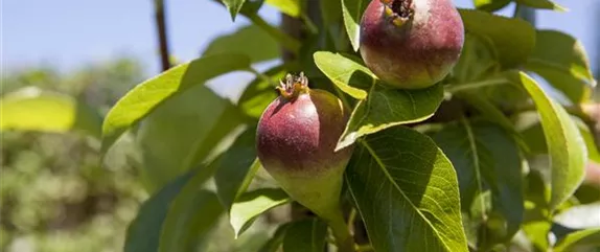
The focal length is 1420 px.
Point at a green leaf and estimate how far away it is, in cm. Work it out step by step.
Location: (164, 91)
Edge pixels: (102, 127), (244, 55)
Size in pixels = sqrt((244 - 102)^2 + (127 - 55)^2) = 159 px
Actual size: about 5.6 cm
Distance from the camera = focal length * actual size / size in pixels = 1420 * 5.6 / 159 = 50.0 cm
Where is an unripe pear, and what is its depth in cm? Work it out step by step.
Location: (305, 144)
Edge pixels: (289, 74), (320, 215)
Size in pixels = sqrt((320 - 289)^2 + (215 - 74)^2) = 144 px
Actual size: about 4.3 cm
Distance from the camera = focal length * actual size / size in pixels = 1420 * 4.3 / 144 = 42.4 cm
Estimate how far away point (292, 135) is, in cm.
41.3
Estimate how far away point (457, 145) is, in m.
0.518
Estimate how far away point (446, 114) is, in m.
0.539
